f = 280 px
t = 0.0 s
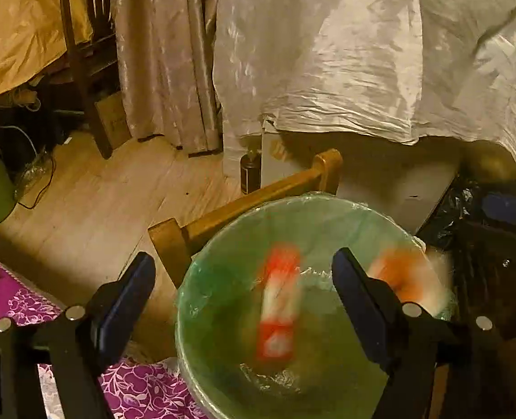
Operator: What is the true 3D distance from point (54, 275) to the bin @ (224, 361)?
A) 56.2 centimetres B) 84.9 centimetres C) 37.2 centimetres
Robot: B)
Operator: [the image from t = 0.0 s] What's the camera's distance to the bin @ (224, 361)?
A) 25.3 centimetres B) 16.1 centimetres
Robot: A)
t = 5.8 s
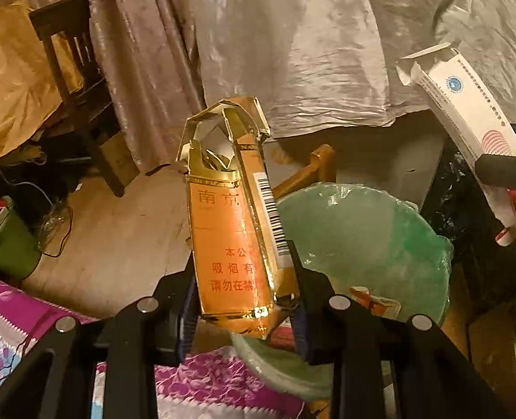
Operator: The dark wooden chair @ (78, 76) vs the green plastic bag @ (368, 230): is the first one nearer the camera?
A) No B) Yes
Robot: A)
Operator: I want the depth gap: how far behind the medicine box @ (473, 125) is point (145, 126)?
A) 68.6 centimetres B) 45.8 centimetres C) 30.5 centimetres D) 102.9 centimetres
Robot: D)
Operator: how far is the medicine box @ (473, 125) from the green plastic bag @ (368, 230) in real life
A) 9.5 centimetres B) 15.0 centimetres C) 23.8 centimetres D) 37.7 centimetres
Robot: C)
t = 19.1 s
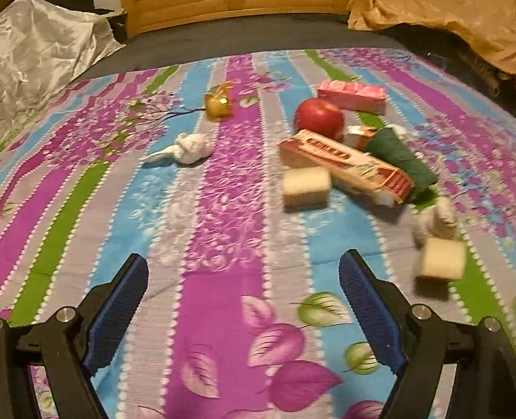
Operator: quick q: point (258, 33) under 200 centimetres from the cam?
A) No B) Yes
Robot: B)
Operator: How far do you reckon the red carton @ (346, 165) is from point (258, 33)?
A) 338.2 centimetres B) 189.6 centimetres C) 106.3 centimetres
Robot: C)
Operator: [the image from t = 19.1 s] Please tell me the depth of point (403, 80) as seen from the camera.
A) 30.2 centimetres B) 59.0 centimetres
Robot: B)
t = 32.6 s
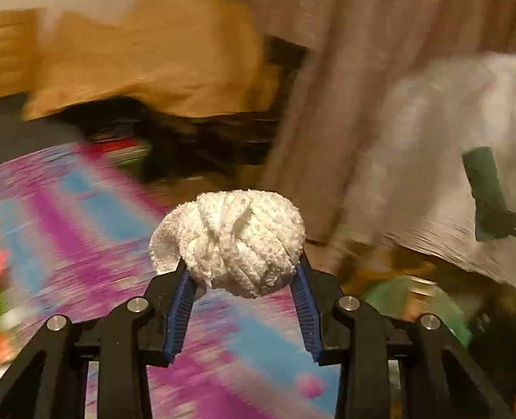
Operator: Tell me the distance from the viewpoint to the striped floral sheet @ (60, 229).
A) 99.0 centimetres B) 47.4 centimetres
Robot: B)
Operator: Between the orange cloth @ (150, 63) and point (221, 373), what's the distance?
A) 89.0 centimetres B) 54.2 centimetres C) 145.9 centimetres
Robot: C)
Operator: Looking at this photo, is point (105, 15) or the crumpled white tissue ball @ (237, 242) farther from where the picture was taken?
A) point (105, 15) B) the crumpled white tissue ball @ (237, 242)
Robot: A)
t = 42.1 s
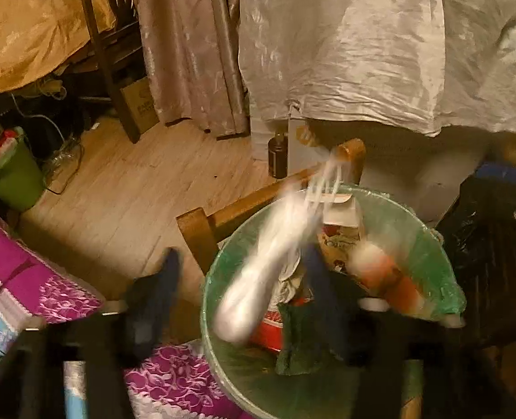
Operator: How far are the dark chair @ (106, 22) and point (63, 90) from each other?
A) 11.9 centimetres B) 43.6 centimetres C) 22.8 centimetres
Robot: B)
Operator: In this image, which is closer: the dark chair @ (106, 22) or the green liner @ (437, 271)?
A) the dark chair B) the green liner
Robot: B)
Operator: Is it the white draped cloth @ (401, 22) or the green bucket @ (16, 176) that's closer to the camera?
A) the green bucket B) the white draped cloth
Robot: B)
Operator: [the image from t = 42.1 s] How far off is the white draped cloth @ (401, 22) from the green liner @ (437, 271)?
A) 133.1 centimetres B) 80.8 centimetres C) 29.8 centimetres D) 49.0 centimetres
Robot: C)
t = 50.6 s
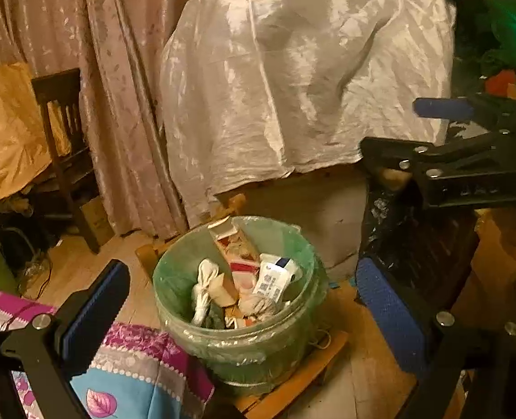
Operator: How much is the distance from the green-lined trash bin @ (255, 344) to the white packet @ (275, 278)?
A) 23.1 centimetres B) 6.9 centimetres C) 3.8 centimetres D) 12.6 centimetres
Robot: D)
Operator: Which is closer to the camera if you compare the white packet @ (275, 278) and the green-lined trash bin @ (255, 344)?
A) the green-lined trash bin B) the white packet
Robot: A)
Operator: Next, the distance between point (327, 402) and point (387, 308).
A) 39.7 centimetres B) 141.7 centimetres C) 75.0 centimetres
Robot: C)
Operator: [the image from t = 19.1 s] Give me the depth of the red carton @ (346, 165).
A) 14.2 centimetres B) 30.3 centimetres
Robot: B)
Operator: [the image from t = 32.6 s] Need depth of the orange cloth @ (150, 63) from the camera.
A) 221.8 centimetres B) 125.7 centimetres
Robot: B)
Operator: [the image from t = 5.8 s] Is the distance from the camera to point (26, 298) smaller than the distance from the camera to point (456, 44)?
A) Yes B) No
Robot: A)
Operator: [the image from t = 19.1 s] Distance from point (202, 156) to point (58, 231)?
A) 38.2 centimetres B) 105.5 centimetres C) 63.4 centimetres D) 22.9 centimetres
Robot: D)
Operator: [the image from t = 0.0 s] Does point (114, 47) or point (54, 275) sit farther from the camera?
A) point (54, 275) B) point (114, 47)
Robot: B)
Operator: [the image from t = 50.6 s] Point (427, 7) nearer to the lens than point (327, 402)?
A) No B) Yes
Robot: B)
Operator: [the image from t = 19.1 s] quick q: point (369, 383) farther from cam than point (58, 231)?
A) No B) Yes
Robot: A)
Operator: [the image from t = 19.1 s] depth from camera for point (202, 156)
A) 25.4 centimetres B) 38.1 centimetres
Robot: B)
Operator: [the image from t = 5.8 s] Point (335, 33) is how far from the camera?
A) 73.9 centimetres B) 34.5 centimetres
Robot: B)
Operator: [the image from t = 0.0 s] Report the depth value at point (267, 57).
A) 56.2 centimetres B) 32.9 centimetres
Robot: A)
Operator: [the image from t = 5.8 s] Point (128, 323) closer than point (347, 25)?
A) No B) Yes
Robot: B)
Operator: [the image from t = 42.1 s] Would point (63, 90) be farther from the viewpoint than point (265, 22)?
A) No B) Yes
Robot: B)
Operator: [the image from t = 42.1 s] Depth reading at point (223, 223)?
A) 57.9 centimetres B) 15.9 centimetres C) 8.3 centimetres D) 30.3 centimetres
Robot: D)
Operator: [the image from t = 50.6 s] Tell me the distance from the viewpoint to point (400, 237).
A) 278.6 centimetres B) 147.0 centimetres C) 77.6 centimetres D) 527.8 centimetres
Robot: C)
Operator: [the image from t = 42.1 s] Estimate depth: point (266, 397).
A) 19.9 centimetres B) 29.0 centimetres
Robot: A)
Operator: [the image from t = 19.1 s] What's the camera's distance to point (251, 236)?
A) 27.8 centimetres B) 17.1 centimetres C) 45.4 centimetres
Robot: A)
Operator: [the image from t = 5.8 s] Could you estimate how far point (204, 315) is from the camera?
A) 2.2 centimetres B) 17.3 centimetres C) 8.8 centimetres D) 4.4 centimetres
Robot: C)
